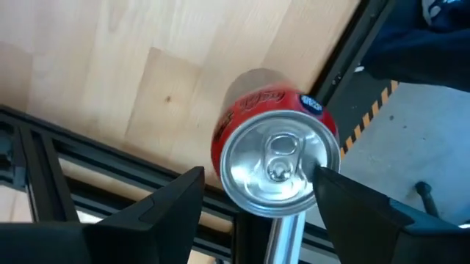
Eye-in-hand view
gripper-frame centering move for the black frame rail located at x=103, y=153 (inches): 5.6 left / 1.6 down
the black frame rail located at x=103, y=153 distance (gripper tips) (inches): 7.4
